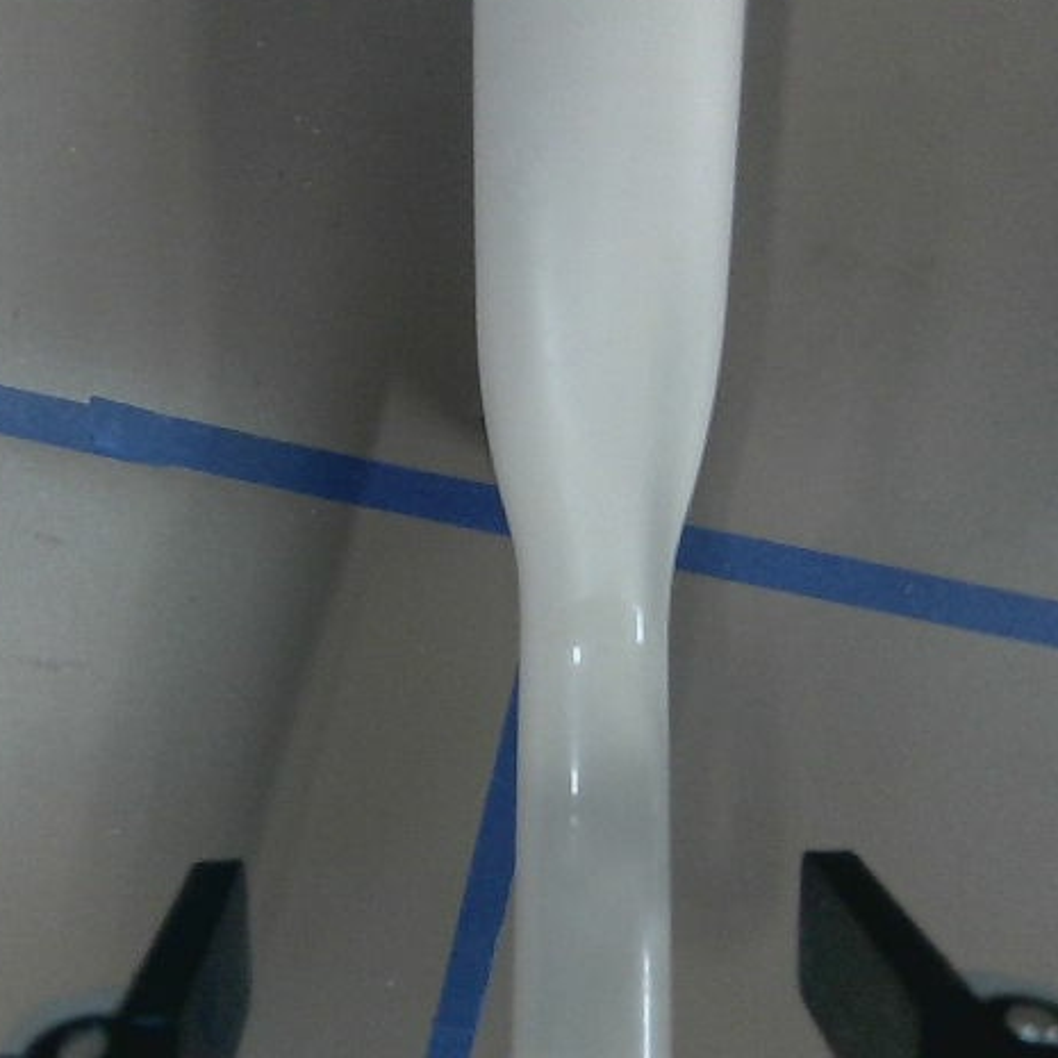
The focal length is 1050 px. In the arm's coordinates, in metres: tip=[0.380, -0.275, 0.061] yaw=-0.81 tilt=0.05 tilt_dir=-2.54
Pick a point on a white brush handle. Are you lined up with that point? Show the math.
White brush handle: at (608, 67)
Where the gripper would land: (523, 900)
Offset right in the image ≈ 0.012 m
Offset up in the image ≈ 0.121 m
Image right, in the arm's axes = (cos(yaw), sin(yaw)) = (cos(-0.81), sin(-0.81)) = (0.689, -0.724)
Image up, in the arm's axes = (-sin(yaw), cos(yaw)) = (0.724, 0.689)
Move = offset right × image right + offset up × image up = 0.012 × (0.689, -0.724) + 0.121 × (0.724, 0.689) = (0.096, 0.075) m
Target = tip + move = (0.380, -0.275) + (0.096, 0.075) = (0.476, -0.200) m
Length of the move = √(0.096² + 0.075²) = 0.122 m
Lined up (within 0.02 m)? 0.122 ≥ 0.02, so no
